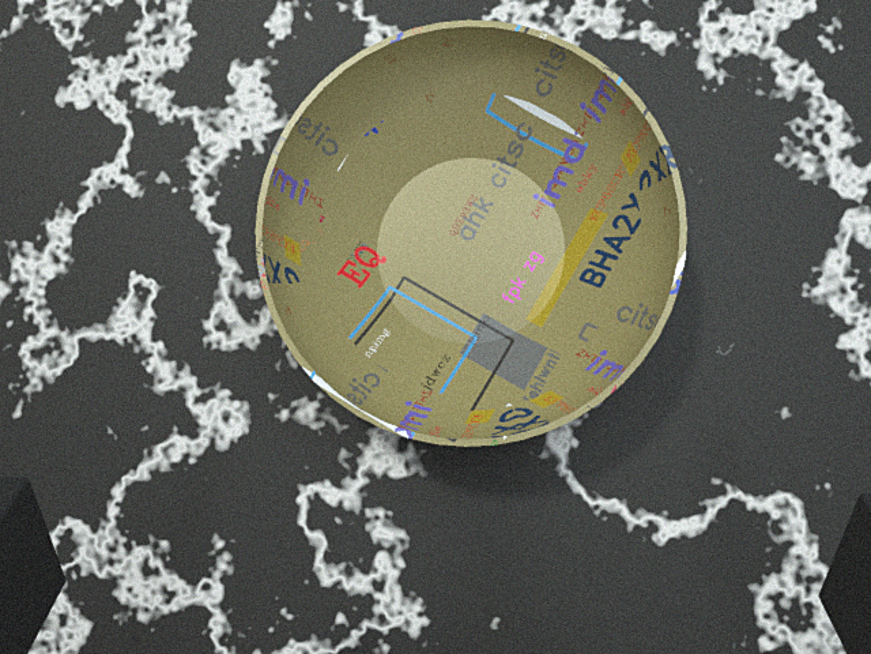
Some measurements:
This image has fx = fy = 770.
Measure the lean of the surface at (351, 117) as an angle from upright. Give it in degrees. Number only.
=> 37
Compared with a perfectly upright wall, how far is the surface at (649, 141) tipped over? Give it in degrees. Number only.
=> 19
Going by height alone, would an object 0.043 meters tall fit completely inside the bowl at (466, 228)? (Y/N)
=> N
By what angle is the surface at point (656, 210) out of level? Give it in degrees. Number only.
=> 59
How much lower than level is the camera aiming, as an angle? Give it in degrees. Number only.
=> 84
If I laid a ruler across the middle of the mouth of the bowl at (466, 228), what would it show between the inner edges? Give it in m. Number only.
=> 0.091
